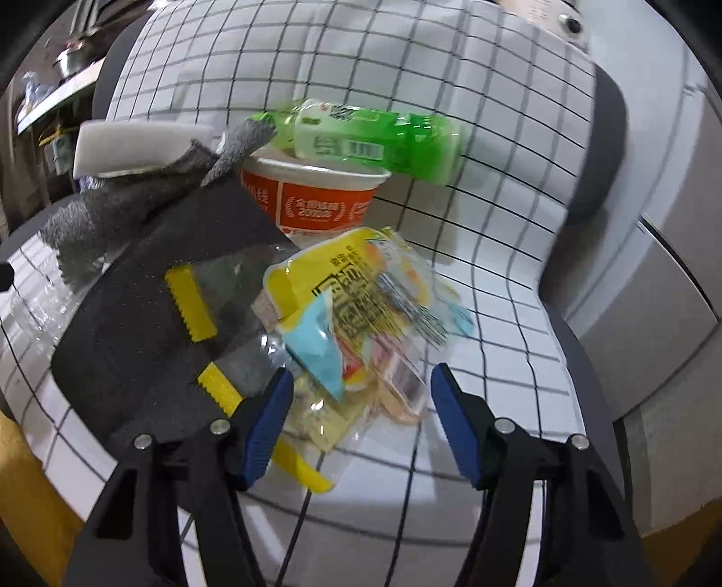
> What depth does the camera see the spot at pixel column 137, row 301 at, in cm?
10cm
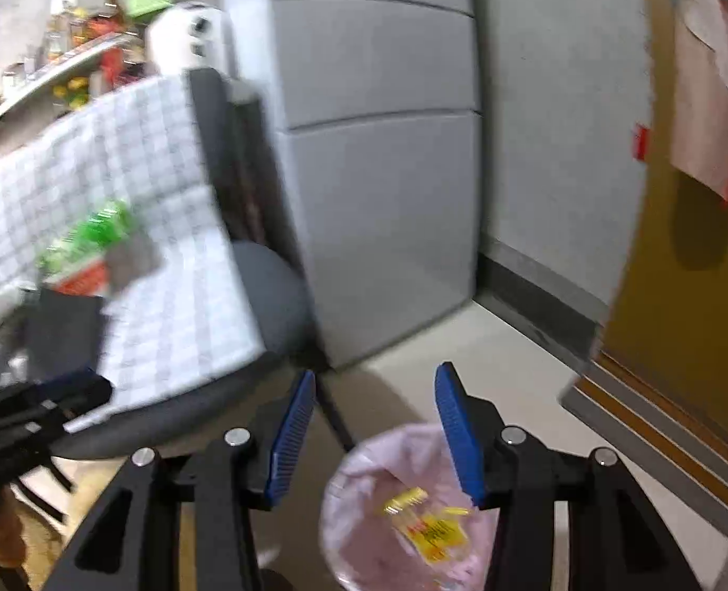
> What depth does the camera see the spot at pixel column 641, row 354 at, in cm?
58cm
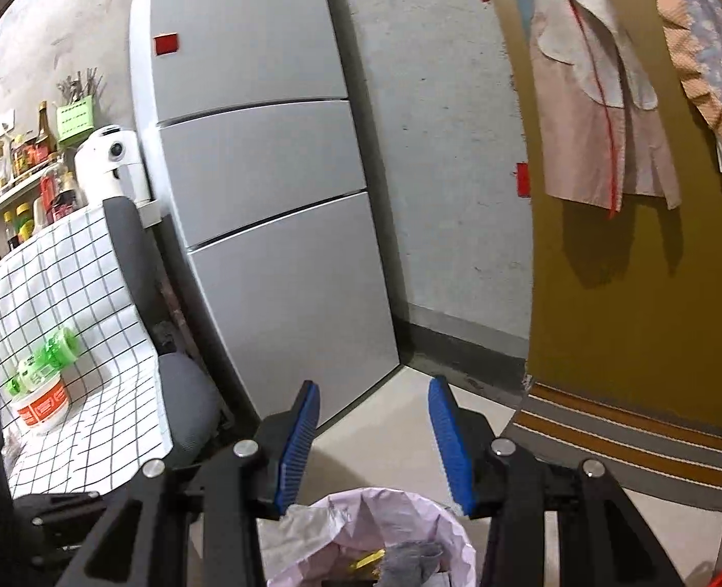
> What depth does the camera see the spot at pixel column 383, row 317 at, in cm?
98cm
